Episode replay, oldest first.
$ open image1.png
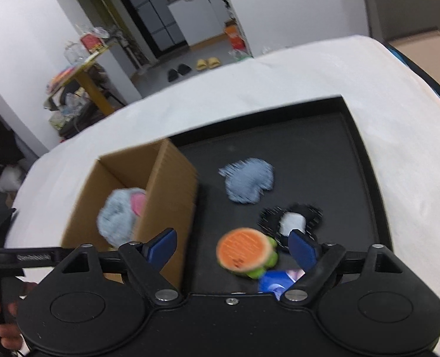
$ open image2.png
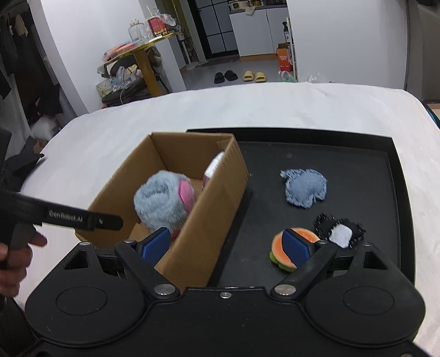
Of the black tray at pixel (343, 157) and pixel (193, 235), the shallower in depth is pixel (193, 235).
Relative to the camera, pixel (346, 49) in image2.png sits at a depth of 101.1 cm.
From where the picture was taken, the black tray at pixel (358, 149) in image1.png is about 23.5 cm away.
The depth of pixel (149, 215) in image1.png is 21.4 cm.
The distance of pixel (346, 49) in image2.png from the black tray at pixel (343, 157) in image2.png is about 129.3 cm.
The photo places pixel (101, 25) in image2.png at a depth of 115.7 cm.
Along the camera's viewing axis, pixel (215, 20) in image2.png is 239.5 cm out.
